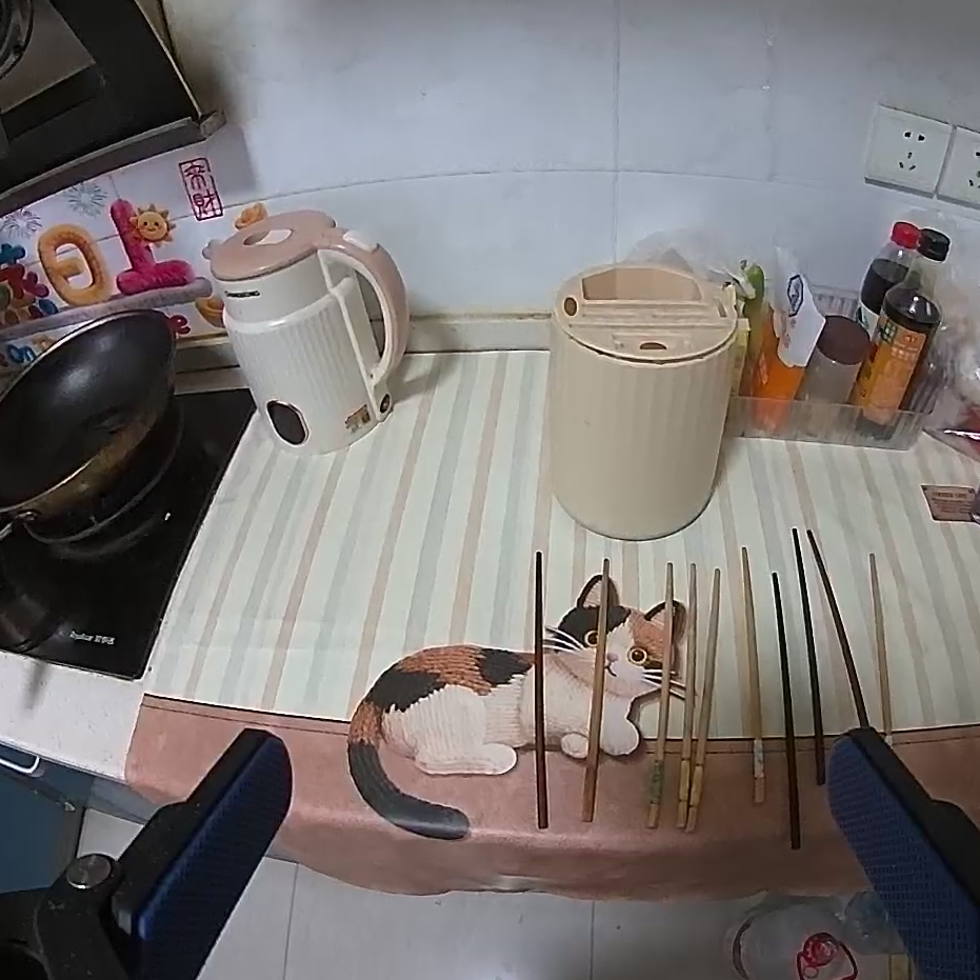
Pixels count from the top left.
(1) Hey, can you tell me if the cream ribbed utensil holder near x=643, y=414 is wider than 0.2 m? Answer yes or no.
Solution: No
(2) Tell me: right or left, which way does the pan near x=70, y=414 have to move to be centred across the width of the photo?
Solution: right
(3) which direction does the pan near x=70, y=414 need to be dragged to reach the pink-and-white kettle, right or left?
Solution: right
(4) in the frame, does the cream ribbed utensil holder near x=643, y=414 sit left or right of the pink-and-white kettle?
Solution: right
